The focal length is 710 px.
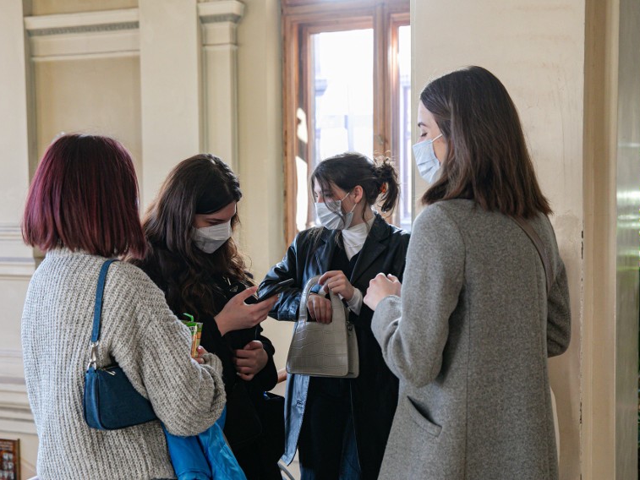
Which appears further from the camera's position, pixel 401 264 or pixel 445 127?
pixel 401 264

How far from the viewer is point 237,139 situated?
421cm

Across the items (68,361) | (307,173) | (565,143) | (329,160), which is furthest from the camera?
(307,173)

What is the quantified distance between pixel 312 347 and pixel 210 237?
0.48m

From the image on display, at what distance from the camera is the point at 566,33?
7.03 feet

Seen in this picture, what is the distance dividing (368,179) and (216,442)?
1264mm

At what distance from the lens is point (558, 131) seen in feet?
7.09

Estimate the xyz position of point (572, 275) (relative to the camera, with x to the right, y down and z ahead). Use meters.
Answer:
(0.78, 0.11, 2.19)

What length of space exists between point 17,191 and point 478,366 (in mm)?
3906

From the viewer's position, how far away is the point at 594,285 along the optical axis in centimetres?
230

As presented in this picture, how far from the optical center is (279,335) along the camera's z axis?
4147 millimetres

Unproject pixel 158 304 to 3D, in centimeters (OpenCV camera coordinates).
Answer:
(-34, 14, 147)

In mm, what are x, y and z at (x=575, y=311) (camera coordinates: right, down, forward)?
(790, 221, 2186)

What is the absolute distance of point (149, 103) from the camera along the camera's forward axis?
14.0ft

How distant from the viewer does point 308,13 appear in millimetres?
4265

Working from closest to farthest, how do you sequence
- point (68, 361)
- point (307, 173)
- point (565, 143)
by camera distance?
1. point (68, 361)
2. point (565, 143)
3. point (307, 173)

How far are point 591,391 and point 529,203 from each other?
3.38 feet

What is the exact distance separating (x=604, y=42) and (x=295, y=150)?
2316 mm

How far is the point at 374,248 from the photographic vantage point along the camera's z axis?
247cm

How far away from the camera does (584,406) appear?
2210mm

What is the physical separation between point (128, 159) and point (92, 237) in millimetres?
200

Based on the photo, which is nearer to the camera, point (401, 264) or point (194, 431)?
point (194, 431)
